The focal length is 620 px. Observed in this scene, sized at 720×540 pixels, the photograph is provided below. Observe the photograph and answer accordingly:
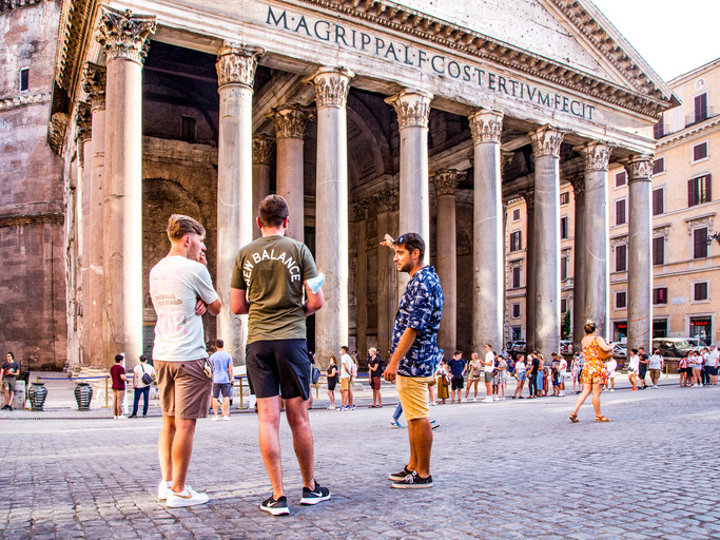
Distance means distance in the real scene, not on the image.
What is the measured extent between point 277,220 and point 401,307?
128 centimetres

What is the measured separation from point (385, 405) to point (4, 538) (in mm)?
14111

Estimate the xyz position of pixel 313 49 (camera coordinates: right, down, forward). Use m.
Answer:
(-1.46, -6.92, 19.29)

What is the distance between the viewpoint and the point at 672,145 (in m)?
43.7

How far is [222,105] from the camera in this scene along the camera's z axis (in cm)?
1783

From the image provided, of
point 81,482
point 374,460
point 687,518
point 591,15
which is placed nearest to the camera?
point 687,518

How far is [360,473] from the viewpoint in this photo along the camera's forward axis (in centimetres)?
555

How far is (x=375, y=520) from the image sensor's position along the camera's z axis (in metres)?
3.85

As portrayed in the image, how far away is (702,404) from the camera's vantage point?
558 inches

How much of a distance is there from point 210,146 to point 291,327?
24.8m

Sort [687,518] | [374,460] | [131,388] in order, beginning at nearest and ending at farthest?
[687,518] → [374,460] → [131,388]

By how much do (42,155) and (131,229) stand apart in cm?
2012

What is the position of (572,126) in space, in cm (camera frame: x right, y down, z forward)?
(900, -609, 2620)

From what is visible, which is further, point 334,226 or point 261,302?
point 334,226

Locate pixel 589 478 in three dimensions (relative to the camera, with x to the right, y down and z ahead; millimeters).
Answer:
(1928, 1748, 5201)

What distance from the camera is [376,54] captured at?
20.7 meters

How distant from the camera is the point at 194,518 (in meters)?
3.97

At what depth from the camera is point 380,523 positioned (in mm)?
3770

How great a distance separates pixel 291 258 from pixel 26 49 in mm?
34602

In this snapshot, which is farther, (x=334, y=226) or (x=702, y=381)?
(x=702, y=381)

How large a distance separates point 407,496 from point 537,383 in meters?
17.1

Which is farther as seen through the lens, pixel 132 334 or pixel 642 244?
pixel 642 244

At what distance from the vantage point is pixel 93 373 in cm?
1638
